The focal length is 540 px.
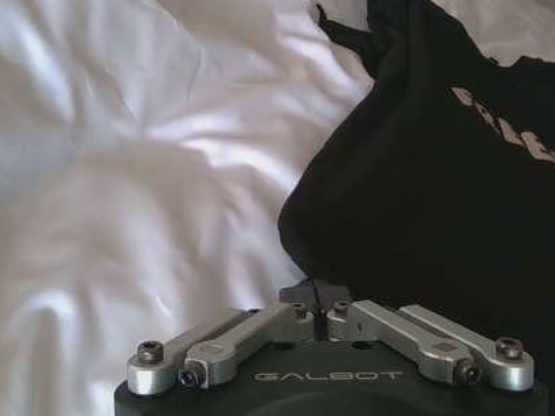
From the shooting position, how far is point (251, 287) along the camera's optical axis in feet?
0.98

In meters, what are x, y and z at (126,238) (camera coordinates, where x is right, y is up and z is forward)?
(-0.080, -0.016, 0.287)

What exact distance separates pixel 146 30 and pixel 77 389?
236 millimetres

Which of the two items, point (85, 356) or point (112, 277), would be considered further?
point (112, 277)

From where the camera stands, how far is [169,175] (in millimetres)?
336

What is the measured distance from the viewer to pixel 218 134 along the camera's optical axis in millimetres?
372

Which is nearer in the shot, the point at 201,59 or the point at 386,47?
the point at 201,59

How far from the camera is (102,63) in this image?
0.33 meters

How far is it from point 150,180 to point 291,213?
87mm

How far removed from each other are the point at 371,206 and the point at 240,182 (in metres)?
0.09

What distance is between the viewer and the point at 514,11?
1.16 meters

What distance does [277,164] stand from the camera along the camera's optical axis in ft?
1.21

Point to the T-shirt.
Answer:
[499, 220]

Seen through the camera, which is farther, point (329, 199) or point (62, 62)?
point (329, 199)

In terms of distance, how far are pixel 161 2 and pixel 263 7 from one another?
0.14m

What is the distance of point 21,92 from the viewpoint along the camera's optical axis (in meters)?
0.29

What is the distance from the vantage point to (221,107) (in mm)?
385

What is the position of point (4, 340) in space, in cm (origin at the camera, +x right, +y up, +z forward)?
(-11.5, -5.5, 23.0)
